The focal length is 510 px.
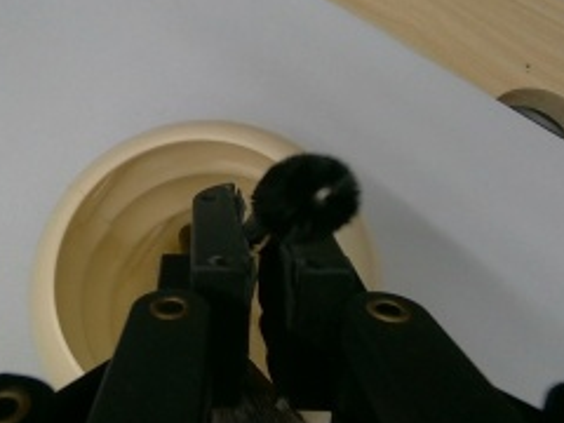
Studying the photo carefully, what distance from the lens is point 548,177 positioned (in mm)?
255

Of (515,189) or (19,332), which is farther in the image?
(515,189)

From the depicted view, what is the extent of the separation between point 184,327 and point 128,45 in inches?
9.92

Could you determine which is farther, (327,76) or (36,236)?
(327,76)

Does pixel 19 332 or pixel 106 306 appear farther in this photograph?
pixel 19 332

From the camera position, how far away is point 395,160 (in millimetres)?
259

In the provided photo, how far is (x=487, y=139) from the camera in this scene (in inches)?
10.31

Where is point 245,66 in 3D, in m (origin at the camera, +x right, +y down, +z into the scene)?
(-0.020, -0.079, 0.276)

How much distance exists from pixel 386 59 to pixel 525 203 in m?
0.097

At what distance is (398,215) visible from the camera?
0.817 feet

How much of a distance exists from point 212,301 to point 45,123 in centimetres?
23.0

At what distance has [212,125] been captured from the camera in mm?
154

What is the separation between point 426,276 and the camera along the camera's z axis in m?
0.239

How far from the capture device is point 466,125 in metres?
0.264

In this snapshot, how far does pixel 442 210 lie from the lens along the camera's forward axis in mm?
250

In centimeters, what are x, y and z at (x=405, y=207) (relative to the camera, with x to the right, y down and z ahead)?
(5.6, -0.2, 25.0)

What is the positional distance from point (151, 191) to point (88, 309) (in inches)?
1.79

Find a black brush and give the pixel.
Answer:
(304, 193)
